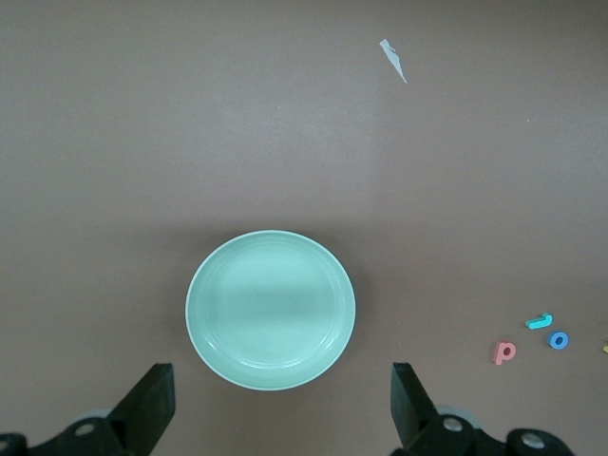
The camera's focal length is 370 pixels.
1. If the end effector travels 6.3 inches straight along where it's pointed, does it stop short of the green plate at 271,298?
yes
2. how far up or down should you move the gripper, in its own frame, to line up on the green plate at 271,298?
down by 1.7 inches
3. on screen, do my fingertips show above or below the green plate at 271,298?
below
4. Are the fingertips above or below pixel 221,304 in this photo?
below
